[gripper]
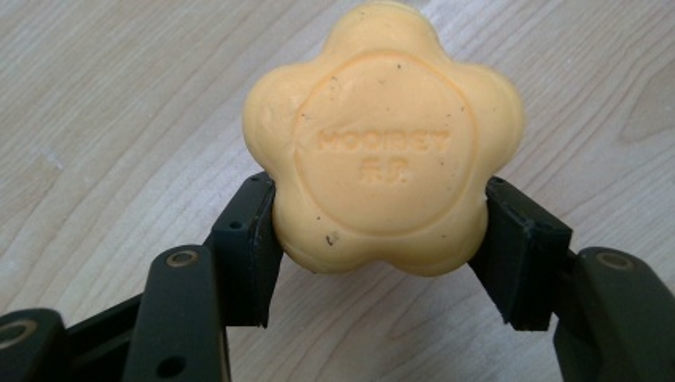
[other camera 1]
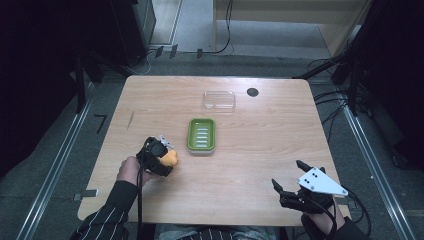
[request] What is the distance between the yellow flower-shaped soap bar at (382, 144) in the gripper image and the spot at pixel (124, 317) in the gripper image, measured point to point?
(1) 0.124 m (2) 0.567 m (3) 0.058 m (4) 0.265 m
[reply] (3)
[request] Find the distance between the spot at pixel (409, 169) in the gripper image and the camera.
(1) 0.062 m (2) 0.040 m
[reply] (1)
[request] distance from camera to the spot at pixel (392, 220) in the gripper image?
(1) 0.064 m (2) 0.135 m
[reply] (1)
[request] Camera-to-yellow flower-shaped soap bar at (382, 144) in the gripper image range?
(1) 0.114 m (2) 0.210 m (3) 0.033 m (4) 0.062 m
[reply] (4)
